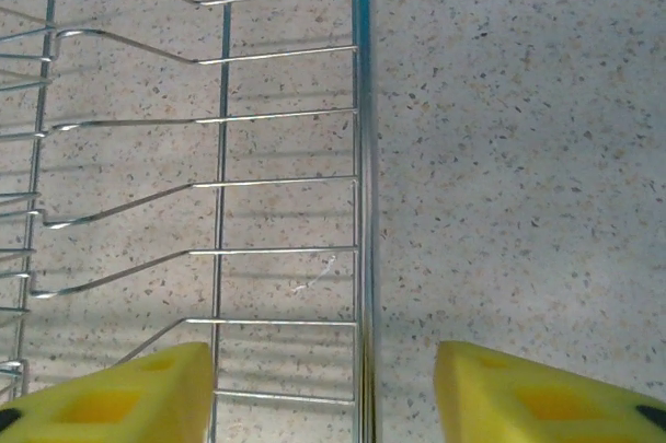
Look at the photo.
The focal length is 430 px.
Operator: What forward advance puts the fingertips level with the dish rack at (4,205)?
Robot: 166 millimeters
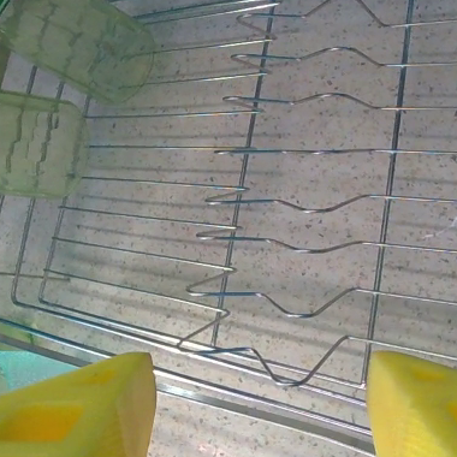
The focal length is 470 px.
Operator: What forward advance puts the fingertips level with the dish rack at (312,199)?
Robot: 249 millimeters
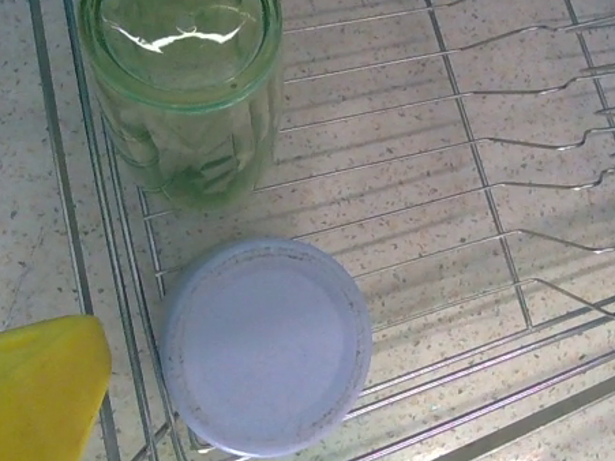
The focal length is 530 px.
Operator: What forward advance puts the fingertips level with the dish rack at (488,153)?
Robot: 256 millimeters
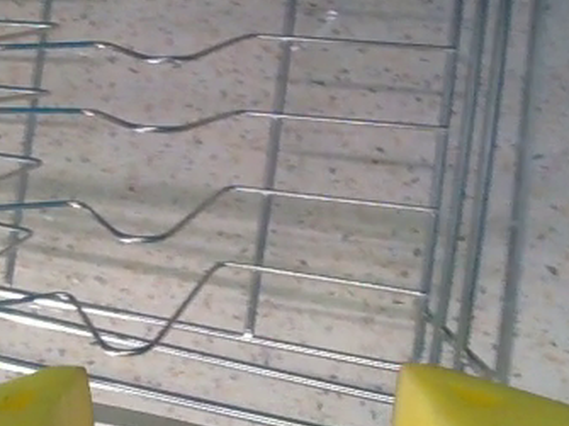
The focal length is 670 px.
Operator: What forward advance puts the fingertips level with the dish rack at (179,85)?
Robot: 214 millimeters
